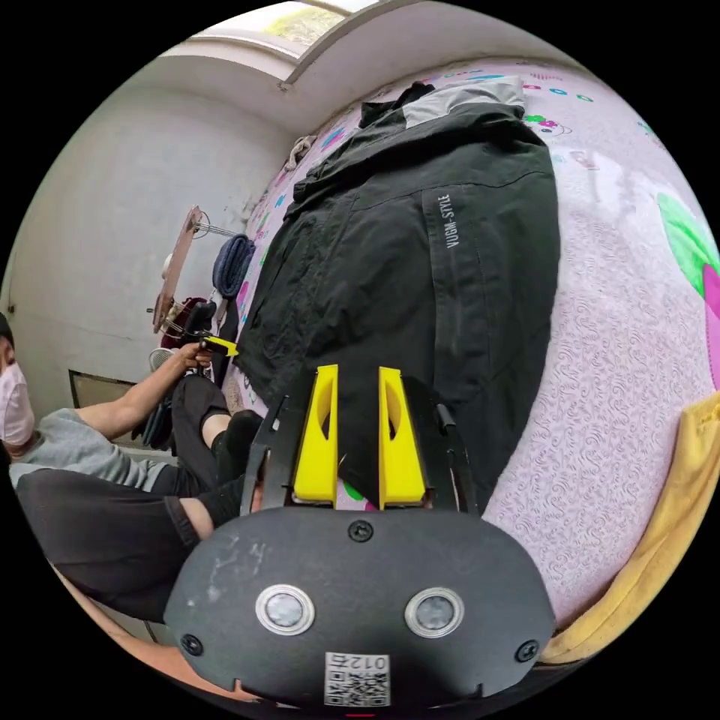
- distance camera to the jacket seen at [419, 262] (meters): 0.241
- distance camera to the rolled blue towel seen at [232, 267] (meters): 1.015
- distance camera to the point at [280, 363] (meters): 0.462
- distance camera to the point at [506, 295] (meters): 0.166
